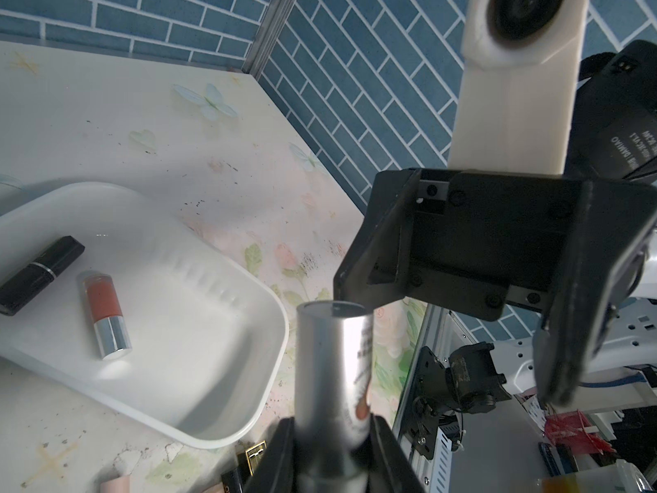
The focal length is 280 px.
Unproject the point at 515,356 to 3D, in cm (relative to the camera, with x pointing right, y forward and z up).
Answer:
(27.6, 39.6, -15.3)

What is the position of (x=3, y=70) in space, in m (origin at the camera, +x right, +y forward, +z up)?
(-0.376, 0.337, 0.192)

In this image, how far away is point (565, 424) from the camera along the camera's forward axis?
735mm

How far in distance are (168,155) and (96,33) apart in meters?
0.215

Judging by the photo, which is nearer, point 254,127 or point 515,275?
point 515,275

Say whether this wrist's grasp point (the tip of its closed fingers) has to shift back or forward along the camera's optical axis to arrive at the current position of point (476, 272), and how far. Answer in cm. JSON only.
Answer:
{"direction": "forward", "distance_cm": 4.2}

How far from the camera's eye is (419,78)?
1.913 ft

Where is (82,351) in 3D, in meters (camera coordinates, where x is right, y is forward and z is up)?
(-0.218, 0.242, -0.087)

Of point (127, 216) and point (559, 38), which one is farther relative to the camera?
point (127, 216)

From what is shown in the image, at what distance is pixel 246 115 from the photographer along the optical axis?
2.003ft

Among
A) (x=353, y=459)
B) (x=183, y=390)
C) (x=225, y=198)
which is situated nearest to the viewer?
(x=353, y=459)

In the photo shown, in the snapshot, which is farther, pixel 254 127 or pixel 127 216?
pixel 254 127

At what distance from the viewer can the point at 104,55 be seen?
0.440 m

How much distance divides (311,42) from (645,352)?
2.501ft

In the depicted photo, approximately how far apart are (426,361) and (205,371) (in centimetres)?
40.3

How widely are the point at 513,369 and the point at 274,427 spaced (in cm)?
34.0

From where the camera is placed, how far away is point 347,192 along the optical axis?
75.0 centimetres

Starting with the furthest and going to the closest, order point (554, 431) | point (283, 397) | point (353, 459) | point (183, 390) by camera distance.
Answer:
point (554, 431) > point (283, 397) > point (183, 390) > point (353, 459)

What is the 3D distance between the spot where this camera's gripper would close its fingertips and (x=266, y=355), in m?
0.252

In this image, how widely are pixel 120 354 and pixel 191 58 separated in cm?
57.9

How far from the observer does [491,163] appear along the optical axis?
0.426 feet

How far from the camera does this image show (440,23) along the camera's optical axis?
0.532 m

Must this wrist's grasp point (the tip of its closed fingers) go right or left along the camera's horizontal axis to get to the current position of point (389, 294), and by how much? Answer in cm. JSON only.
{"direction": "right", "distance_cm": 3.1}

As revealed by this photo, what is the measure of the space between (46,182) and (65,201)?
2.53 inches

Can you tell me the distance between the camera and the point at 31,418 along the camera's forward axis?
0.672ft

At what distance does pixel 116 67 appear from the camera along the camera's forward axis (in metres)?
0.442

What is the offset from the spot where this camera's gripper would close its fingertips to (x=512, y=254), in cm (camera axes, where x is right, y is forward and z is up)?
(8.2, 3.1, 5.2)
